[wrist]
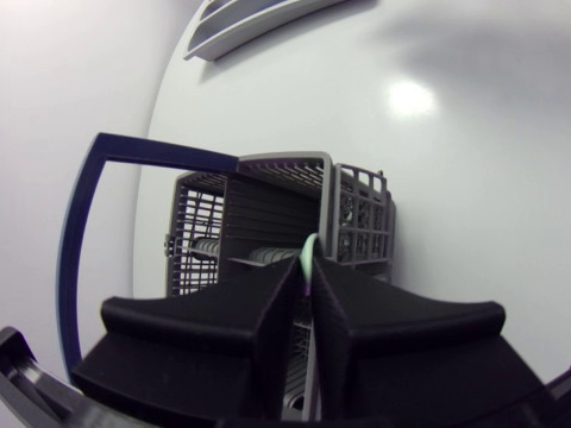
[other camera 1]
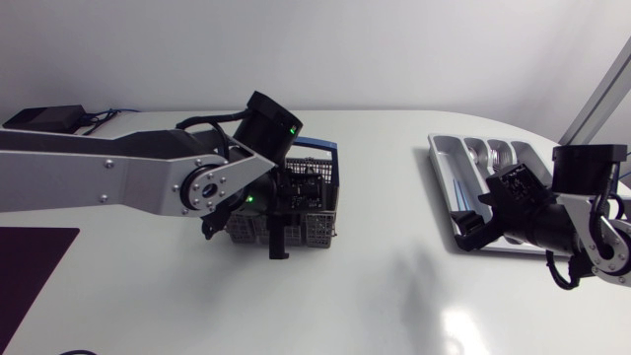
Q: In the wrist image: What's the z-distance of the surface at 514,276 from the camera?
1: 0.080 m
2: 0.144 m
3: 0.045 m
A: 2
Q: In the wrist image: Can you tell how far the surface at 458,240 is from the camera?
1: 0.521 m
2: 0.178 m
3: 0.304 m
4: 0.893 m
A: 2
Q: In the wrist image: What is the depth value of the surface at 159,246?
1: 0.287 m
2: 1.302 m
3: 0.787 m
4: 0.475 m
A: 4
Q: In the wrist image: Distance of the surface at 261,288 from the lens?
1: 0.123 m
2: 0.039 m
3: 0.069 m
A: 3
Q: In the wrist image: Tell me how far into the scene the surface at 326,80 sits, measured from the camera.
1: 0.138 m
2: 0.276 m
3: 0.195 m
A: 2
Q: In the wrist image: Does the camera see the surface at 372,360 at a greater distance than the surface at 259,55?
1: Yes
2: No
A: 2
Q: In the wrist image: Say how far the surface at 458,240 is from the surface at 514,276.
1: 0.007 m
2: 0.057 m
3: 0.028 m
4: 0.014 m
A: 2
